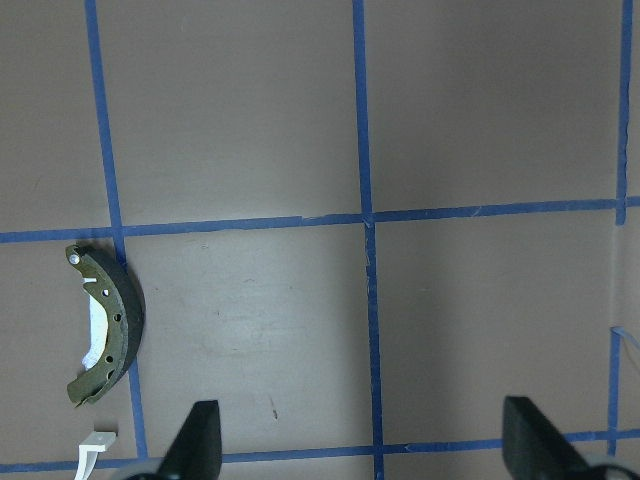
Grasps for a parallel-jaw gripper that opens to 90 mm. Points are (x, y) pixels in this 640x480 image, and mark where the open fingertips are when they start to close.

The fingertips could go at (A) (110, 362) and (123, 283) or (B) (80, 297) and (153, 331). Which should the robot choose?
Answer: B

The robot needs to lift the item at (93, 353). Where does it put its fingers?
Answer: [[82, 322], [151, 326]]

